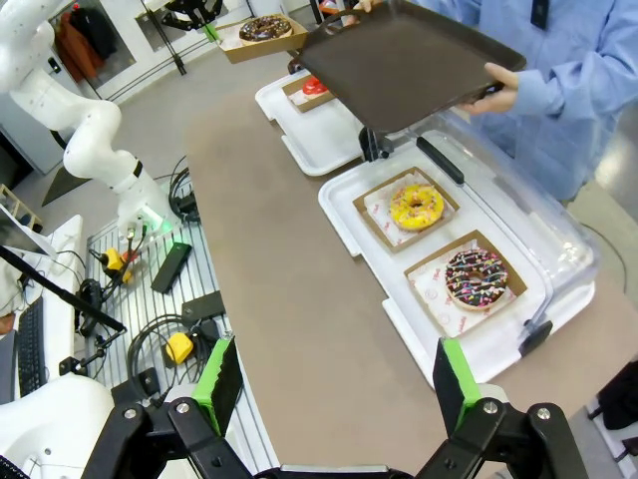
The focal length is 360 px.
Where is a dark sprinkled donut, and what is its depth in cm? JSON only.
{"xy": [269, 27], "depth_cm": 54.0}
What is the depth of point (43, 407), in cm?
38.6
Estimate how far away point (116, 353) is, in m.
0.816
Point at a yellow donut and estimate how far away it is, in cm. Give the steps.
Location: (417, 205)
Edge pixels: (393, 218), (439, 194)
Size in pixels = √((439 - 393)² + (218 - 194)²) = 52 px
Actual size ≈ 9.1 cm
Depth = focal length · actual size / size in pixels = 360 · 9.1 / 52 = 63.0 cm
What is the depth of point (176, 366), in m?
0.750
